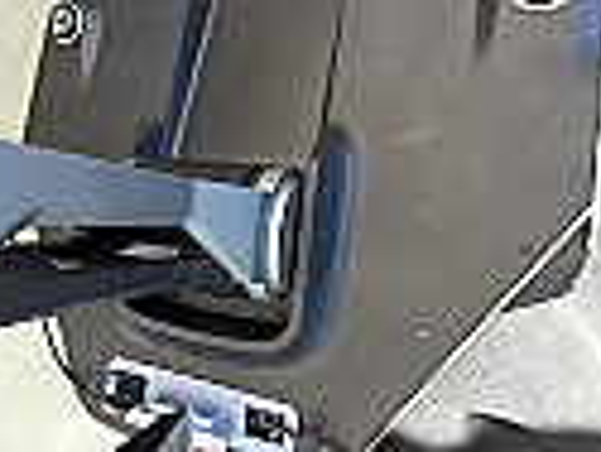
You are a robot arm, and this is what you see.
The depth of the spot at pixel x=377, y=165 is 39.7 cm.
The camera depth at the spot at pixel x=161, y=55 is 49.9 cm.
The distance between the lens and the spot at pixel x=108, y=411 is 46.3 cm.
From where the picture was taken, the spot at pixel x=550, y=55 is about 37.6 cm away.
Between the spot at pixel x=324, y=93 and the spot at pixel x=415, y=305, the nearer to the camera turns out to be the spot at pixel x=415, y=305.
The camera is separated from the spot at pixel x=247, y=185 by 34.2 cm.
The straight-line distance between the spot at pixel x=108, y=411 and the spot at pixel x=550, y=55 is 54.9 cm.
